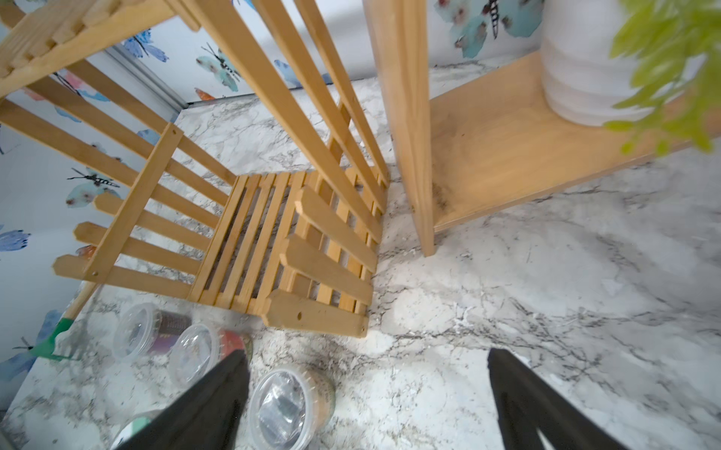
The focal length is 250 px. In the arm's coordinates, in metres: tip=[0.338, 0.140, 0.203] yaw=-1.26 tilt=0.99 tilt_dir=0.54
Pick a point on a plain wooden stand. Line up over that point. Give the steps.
Plain wooden stand: pixel (486, 150)
Spot straight below the gripper: (427, 367)
Error right in the picture ≈ 0.087 m
Error up in the picture ≈ 0.177 m
Picture right, in the arm's axes = (cos(yaw), sin(yaw)) = (cos(-1.26), sin(-1.26)) = (0.306, -0.952)
Picture up, in the arm's axes = (-sin(yaw), cos(yaw)) = (0.952, 0.306)
Move = error right · picture right + error up · picture up = 0.087 · (0.306, -0.952) + 0.177 · (0.952, 0.306) = (0.195, -0.029) m
New position = tip + move = (0.338, 0.140) + (0.195, -0.029) = (0.533, 0.111) m
Distance to move = √(0.195² + (-0.029)²) = 0.197 m
Lined up before moving (within 0.02 m)? 0.197 ≥ 0.02, so no
